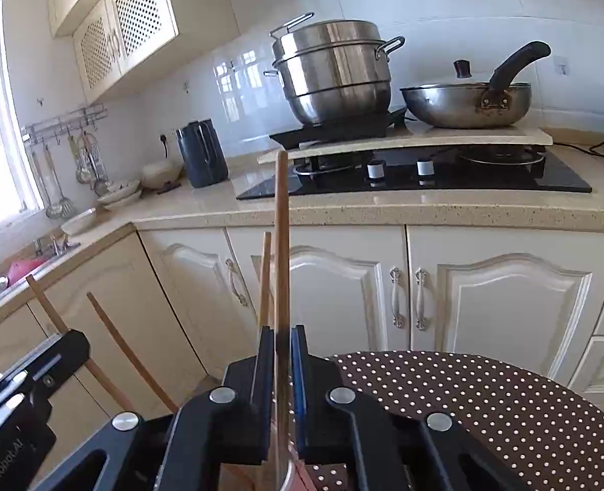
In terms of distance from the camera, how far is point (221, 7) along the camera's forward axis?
904 mm

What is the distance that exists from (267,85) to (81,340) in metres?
1.18

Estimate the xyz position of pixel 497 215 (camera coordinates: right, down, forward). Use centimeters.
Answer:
(29.7, -4.8, 40.5)

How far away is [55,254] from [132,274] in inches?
12.60

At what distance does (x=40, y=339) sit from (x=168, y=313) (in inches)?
19.05

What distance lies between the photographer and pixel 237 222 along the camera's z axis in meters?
0.67

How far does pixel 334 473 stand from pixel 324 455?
0.692 feet

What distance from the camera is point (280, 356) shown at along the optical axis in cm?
12.0

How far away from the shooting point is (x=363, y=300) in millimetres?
620

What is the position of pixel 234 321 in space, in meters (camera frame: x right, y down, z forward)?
(-0.197, 0.223, 0.886)

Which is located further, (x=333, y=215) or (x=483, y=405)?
(x=333, y=215)

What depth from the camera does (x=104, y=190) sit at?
1.26 metres

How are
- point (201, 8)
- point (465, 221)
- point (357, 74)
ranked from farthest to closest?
point (201, 8) → point (357, 74) → point (465, 221)

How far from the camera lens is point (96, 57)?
975mm

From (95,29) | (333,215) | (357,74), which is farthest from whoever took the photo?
(95,29)

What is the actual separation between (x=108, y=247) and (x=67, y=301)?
0.21m

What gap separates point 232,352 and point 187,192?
1.894ft

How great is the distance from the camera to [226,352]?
40.37 inches

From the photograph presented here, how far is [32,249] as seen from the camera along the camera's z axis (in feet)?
3.03

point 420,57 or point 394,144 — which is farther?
point 420,57

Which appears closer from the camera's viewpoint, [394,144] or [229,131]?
[394,144]

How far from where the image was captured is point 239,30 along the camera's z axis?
3.293 ft

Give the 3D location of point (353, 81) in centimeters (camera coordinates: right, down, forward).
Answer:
(11.7, -36.2, 62.1)
